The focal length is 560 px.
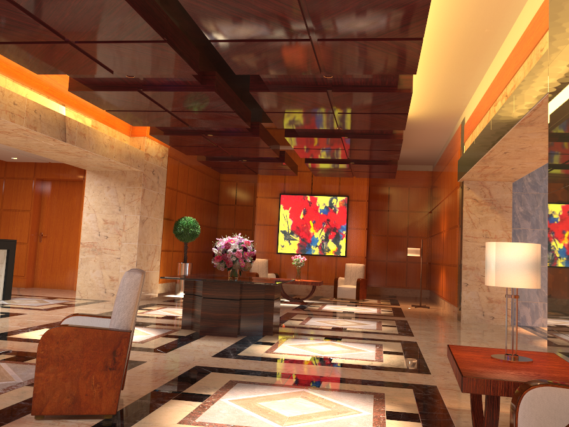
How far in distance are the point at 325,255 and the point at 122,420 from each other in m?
12.4

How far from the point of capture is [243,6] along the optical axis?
4.93m

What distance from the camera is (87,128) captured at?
9.74m

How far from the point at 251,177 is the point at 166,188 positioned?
4.97 meters

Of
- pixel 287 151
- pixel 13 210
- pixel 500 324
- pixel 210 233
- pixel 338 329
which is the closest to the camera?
pixel 338 329

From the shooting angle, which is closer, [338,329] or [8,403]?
[8,403]

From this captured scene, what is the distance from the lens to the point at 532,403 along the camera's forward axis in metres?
2.56

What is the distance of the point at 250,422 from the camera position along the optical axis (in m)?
3.80

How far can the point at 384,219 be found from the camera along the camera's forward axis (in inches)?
707

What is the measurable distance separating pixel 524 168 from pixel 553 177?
4.69 metres

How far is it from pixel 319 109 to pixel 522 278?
5312 mm

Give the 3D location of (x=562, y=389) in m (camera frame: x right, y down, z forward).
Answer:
(1.26, 0.79, 2.55)

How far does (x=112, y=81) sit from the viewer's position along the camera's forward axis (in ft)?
25.5

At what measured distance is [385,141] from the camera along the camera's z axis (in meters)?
10.3

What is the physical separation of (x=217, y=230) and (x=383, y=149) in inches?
356

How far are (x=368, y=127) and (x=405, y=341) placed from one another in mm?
3504

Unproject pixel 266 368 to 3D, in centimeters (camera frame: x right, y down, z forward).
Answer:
(-18, 153, 562)

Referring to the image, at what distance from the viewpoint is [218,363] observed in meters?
5.72

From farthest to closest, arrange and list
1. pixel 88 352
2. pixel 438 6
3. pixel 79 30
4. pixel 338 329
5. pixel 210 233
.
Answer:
pixel 210 233 → pixel 338 329 → pixel 438 6 → pixel 79 30 → pixel 88 352

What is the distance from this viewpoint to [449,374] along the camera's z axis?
5.73 m

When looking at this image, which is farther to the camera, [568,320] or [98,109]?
[98,109]

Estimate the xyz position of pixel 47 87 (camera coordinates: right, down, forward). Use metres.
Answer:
(-3.83, -2.04, 9.12)

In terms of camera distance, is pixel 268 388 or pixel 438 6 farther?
pixel 438 6
